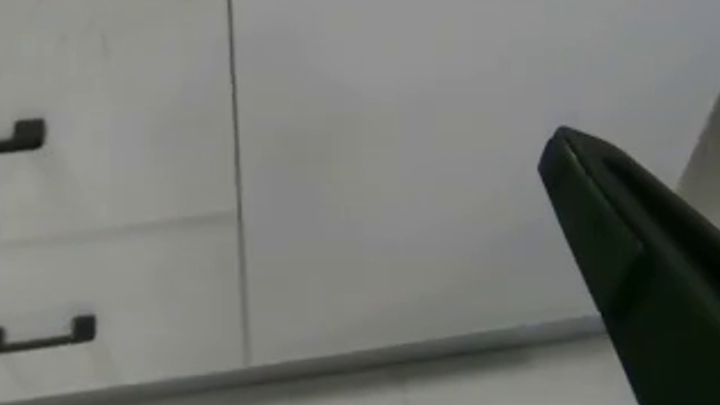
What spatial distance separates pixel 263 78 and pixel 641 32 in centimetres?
28.4

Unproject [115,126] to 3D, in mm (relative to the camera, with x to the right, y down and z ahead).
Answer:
(-174, -55, 508)

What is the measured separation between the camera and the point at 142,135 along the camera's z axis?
0.52 m

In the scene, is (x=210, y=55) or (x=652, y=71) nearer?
(x=210, y=55)

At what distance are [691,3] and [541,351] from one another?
1.458 feet

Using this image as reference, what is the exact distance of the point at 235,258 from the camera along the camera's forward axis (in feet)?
2.05

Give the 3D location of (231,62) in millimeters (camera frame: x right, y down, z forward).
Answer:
(-89, -97, 506)

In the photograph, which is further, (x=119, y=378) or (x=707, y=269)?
(x=119, y=378)

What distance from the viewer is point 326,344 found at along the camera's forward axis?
73.4 centimetres

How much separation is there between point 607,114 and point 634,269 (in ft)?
1.83

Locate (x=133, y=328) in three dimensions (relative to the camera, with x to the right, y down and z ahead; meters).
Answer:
(-0.204, 0.115, 0.646)

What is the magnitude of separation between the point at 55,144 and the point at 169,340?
0.24 metres

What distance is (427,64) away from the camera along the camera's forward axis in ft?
1.82

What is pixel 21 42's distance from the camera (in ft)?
1.47

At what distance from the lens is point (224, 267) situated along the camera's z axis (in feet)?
2.06

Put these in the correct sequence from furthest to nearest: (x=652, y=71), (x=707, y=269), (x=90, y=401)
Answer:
1. (x=90, y=401)
2. (x=652, y=71)
3. (x=707, y=269)

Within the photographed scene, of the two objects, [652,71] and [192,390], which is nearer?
[652,71]

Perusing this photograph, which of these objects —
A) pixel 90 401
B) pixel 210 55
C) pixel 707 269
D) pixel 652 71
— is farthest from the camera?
pixel 90 401

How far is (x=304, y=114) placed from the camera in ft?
1.81

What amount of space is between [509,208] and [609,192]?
567mm

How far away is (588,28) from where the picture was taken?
22.81 inches

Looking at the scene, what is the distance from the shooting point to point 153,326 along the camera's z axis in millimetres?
651

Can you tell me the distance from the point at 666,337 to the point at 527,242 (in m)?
0.62
